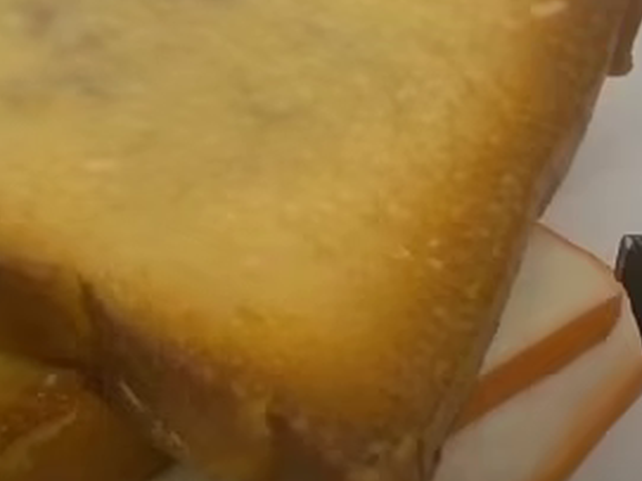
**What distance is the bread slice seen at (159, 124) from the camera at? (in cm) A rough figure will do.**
12

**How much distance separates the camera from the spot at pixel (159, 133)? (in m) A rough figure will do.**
0.12

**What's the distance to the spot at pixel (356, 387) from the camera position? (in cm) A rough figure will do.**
9

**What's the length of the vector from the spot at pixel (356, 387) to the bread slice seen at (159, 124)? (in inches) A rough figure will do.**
2

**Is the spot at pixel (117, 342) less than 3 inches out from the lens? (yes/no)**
No.

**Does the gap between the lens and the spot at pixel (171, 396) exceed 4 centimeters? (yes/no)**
Yes.

